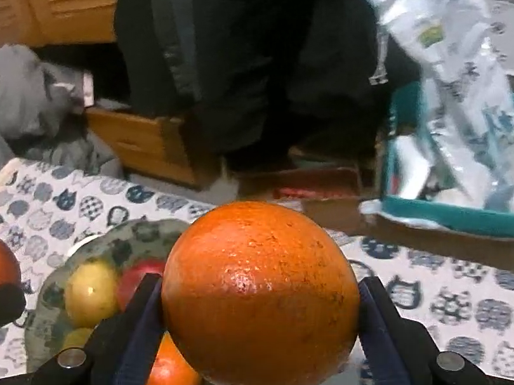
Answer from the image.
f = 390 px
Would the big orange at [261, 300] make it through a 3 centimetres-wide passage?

no

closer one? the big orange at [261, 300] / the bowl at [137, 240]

Pretty sure it's the big orange.

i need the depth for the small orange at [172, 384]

It's 29.0 centimetres away.

